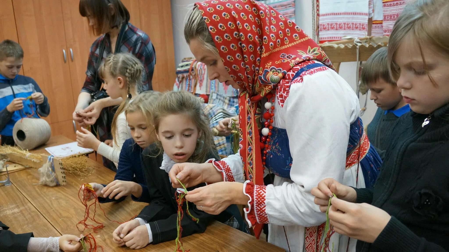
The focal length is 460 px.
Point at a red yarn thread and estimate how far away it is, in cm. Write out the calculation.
Location: (88, 210)
Endpoints: (81, 186), (100, 228)
Apparent size = √((100 − 81)² + (228 − 186)²) = 46 px
Real size ≈ 16.9 cm
Distance = focal length × real size / apparent size = 460 × 16.9 / 46 = 169.0 cm
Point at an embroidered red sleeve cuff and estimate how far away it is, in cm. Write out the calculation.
Location: (255, 204)
Endpoints: (252, 182), (257, 223)
Apparent size = √((257 − 252)² + (223 − 182)²) = 41 px
Real size ≈ 11.5 cm
Distance = focal length × real size / apparent size = 460 × 11.5 / 41 = 129.0 cm
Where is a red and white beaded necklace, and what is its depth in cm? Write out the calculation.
Location: (267, 126)
Endpoints: (264, 169), (271, 93)
Apparent size = √((271 − 264)² + (169 − 93)²) = 76 px
Real size ≈ 22.6 cm
Distance = focal length × real size / apparent size = 460 × 22.6 / 76 = 136.8 cm
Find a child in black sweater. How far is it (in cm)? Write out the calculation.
Location: (158, 163)
Endpoints: (161, 241), (187, 92)
Apparent size = √((187 − 161)² + (241 − 92)²) = 151 px
Real size ≈ 54.2 cm
Distance = focal length × real size / apparent size = 460 × 54.2 / 151 = 165.1 cm
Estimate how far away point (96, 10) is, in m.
2.396
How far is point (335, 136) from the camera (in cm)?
119.8
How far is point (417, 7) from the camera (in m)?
1.044
